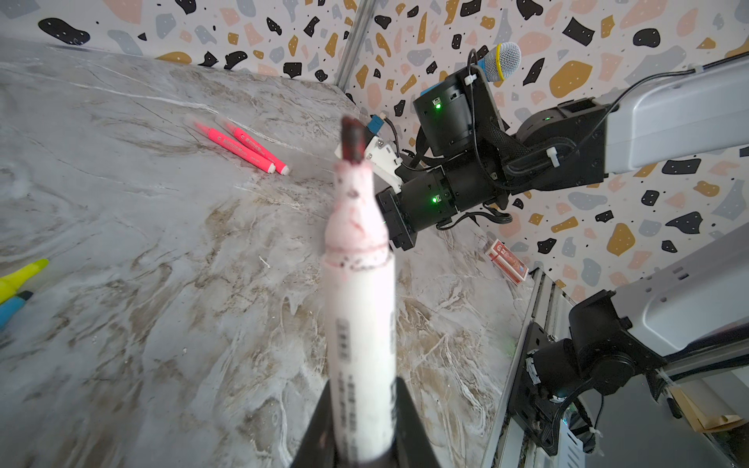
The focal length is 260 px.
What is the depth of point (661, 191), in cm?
49.0
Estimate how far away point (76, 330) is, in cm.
19.4
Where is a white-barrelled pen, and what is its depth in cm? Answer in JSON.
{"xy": [357, 410], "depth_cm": 5.6}
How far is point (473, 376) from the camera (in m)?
0.346
